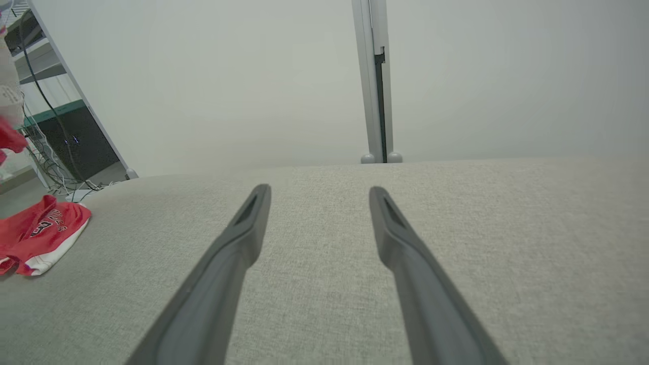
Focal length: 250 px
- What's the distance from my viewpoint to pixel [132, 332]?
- ~20 centimetres
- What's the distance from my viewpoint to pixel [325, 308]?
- ~19 centimetres
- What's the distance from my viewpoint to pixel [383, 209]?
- ~9 centimetres
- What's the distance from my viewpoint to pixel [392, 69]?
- ~56 centimetres
